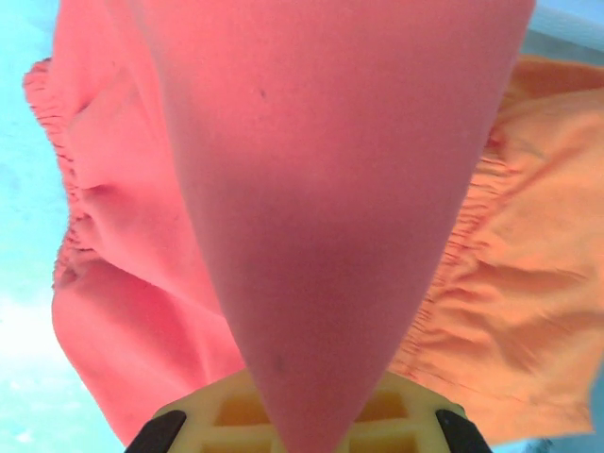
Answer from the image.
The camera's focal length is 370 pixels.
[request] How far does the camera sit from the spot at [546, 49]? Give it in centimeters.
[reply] 30.2 centimeters.
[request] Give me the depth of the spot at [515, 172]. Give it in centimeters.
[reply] 20.7 centimeters.
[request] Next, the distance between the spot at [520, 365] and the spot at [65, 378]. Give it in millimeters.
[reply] 332 millimeters.
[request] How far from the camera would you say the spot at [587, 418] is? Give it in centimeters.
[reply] 30.7 centimeters.
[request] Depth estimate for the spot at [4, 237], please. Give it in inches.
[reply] 9.9 inches.
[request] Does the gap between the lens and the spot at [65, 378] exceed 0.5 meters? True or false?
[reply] False.
